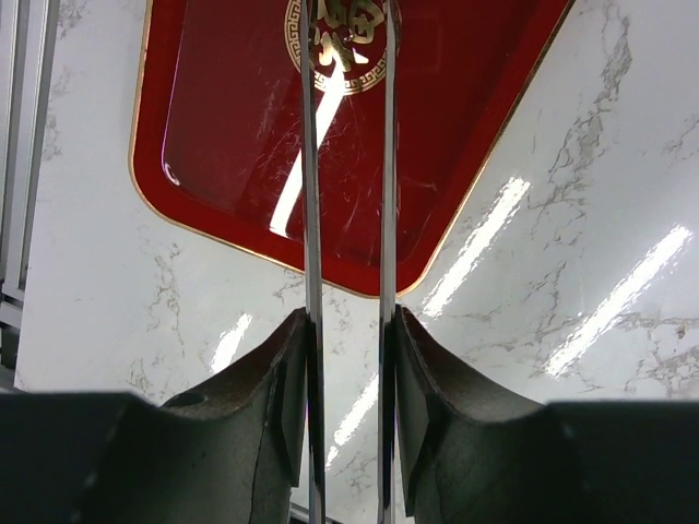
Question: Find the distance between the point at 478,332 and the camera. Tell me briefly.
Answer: Looks like 10.6 in.

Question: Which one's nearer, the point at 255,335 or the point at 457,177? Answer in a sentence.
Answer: The point at 457,177 is in front.

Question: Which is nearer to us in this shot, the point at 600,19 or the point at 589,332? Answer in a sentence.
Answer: It's the point at 600,19.

